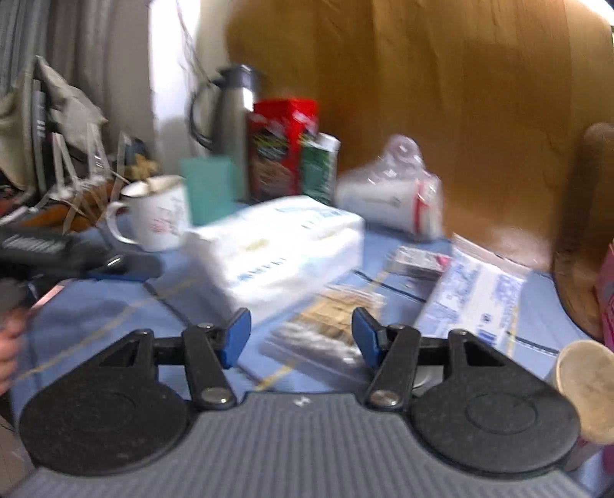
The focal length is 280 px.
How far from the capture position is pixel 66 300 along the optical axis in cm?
22.6

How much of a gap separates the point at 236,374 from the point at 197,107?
0.472m

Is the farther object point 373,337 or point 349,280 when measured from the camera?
point 349,280

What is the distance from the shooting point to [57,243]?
0.155 meters

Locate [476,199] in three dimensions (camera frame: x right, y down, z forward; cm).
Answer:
(26.8, -6.8, 37.4)

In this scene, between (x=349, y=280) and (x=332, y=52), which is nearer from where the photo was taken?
(x=349, y=280)

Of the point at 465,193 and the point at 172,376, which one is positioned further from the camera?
the point at 465,193

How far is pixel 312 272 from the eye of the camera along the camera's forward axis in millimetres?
236

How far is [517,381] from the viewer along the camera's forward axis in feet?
0.167

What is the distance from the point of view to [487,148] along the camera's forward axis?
1.106ft

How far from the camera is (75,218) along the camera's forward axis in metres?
0.486

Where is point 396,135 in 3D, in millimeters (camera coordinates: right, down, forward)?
(154, -175, 420)

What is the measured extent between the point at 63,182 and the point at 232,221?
58.1cm

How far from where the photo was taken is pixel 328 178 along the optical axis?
410mm

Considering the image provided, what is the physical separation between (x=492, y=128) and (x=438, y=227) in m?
0.177

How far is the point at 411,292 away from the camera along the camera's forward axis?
26.0 cm

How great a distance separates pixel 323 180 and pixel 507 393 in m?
0.384

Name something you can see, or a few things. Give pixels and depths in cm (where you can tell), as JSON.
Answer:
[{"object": "printed pouch", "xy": [476, 299], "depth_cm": 17.7}, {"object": "clear bag", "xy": [392, 195]}, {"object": "flat clear packet", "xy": [326, 326]}]
